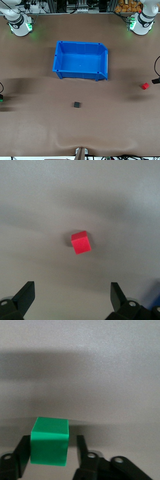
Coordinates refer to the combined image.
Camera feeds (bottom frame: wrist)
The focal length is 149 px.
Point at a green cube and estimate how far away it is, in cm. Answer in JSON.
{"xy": [49, 444], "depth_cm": 13.5}
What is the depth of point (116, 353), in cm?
14.7
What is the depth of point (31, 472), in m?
0.18
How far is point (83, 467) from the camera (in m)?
0.10
